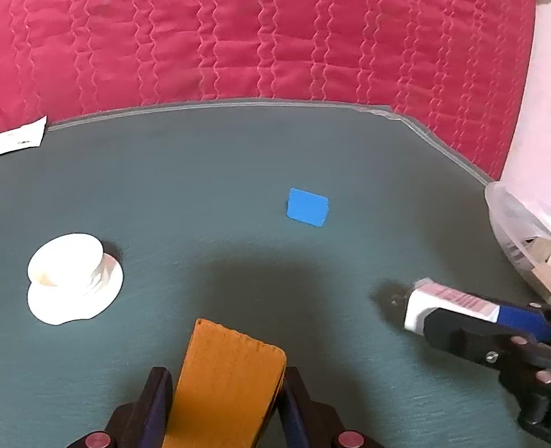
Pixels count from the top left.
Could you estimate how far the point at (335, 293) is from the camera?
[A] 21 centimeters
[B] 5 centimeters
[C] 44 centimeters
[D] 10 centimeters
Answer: [A]
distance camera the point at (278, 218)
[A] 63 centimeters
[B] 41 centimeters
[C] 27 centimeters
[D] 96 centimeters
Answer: [C]
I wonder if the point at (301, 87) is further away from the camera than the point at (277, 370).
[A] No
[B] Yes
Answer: [B]
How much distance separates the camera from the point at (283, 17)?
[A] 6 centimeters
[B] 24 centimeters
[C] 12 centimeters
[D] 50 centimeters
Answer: [D]
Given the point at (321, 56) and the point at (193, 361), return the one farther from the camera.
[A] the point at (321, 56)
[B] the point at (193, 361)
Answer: [A]
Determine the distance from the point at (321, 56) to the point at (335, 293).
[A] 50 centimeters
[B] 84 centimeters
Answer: [A]
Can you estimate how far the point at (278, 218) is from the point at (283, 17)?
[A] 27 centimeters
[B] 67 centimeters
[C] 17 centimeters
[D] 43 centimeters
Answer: [D]
